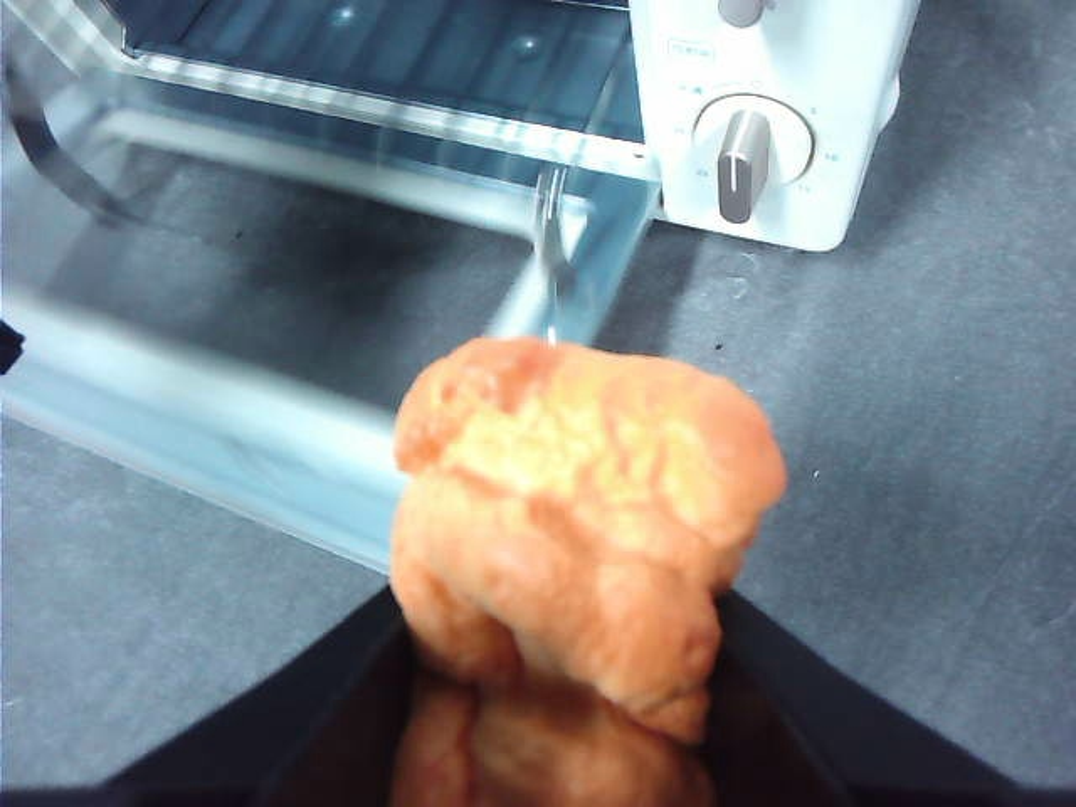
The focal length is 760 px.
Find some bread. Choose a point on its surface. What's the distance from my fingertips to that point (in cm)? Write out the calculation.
Where the fingertips would meet: pixel (557, 583), depth ≈ 12.3 cm
Bread: pixel (580, 506), depth ≈ 8.8 cm
Ahead = object depth − fingertip depth = 8.8 − 12.3 = -3.5 cm
Right of the fingertips ≈ 0.2 cm
Down from the fingertips ≈ -1.7 cm
Distance = √(ahead² + right² + down²) = √((-3.5)² + 0.2² + (-1.7)²) = 3.9 cm
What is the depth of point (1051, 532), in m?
0.247
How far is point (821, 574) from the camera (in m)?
0.255
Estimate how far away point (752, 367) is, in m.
0.288
